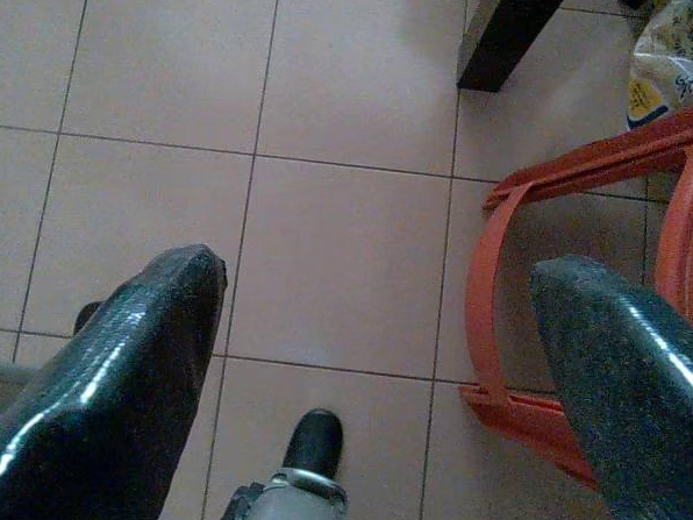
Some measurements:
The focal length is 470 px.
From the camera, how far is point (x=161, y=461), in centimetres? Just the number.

7.2

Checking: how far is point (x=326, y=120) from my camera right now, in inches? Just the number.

27.9

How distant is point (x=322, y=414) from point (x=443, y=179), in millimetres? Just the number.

379

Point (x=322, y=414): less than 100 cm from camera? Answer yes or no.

yes

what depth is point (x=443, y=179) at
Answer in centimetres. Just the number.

70.0

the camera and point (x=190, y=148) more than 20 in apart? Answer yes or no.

yes

